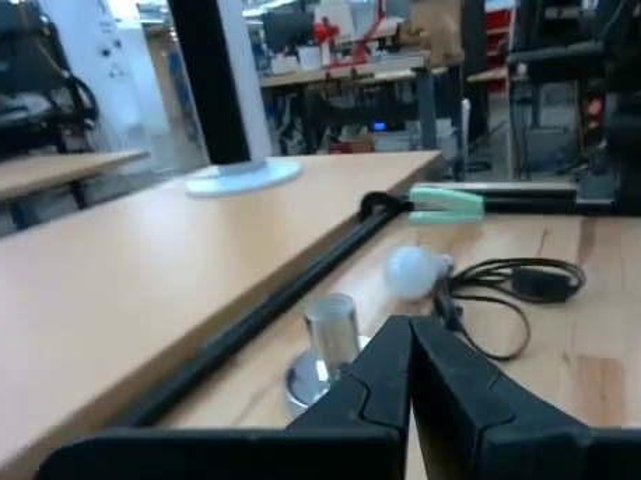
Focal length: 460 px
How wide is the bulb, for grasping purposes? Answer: 5.8 cm
